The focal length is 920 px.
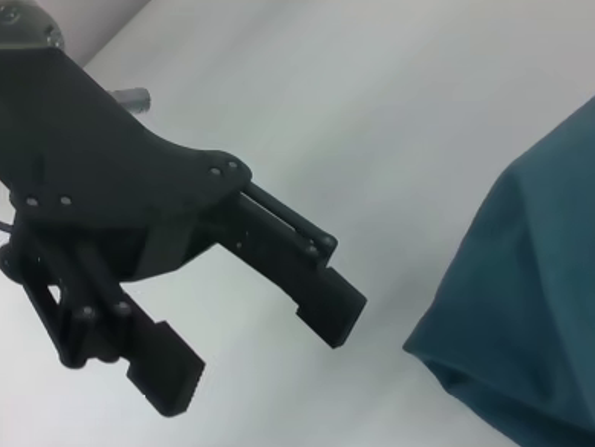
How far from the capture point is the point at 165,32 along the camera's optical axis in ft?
2.438

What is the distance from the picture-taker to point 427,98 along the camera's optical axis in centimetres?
47.8

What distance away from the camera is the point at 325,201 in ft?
1.560

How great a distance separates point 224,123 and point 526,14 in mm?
201

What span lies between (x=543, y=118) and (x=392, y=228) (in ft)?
0.269

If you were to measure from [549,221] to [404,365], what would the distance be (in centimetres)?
8.2

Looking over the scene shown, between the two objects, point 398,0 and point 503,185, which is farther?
point 398,0

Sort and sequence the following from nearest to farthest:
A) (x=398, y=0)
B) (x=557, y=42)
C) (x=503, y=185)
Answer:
(x=503, y=185) → (x=557, y=42) → (x=398, y=0)

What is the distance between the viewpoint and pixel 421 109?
47.5 centimetres

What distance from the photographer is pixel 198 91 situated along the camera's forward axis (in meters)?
0.642

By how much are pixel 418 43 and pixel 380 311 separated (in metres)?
0.177

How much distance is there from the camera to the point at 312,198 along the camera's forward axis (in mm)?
484

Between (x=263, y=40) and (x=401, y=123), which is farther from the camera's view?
(x=263, y=40)

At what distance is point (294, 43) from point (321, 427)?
0.298 m

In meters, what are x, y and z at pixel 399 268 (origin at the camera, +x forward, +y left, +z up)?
(0.415, -0.046, -0.020)

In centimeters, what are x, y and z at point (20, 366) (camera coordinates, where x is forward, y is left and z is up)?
(56.7, 17.2, -8.9)

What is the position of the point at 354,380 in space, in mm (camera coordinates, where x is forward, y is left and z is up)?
(389, -24, -66)

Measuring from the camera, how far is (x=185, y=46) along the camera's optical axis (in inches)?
27.60

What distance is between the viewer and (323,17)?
59.8cm

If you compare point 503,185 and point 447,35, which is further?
point 447,35

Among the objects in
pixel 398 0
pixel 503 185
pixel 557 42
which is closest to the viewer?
pixel 503 185

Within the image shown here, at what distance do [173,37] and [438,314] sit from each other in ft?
1.421

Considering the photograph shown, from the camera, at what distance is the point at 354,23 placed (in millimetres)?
571
